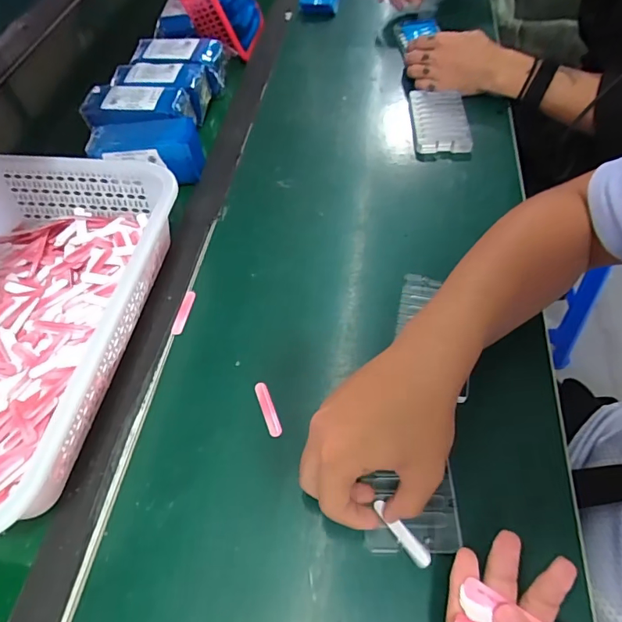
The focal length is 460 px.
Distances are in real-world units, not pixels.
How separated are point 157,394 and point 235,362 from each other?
0.074 meters

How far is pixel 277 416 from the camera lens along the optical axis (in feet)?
1.281

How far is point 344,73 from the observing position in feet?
2.314

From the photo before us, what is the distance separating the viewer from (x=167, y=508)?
350 millimetres

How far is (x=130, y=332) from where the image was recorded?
435 millimetres

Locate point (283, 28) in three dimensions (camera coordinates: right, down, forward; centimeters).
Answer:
(-4.9, -50.0, 80.7)

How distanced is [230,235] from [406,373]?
302 mm

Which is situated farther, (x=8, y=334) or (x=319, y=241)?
(x=319, y=241)

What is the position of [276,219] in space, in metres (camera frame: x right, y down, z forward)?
(-0.040, -0.106, 0.525)

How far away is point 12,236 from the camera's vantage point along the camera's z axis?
0.502m

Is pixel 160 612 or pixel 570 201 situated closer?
pixel 160 612

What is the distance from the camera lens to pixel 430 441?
28.1cm

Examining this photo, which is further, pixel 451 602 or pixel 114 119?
pixel 114 119

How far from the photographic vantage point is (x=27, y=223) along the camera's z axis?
1.769 feet

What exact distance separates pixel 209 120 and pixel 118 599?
2.012ft

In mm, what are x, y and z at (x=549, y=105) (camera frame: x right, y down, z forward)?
(314, -271, 600)

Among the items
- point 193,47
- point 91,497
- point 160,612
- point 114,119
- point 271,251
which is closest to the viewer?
point 160,612

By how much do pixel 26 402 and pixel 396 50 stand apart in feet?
2.400

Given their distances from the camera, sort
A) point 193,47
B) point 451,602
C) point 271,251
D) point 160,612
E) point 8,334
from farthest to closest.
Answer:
point 193,47 > point 271,251 > point 8,334 > point 160,612 > point 451,602

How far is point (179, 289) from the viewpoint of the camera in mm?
473

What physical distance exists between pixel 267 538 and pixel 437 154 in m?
0.483

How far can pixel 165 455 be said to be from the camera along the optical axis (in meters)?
0.376

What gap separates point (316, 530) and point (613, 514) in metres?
0.232
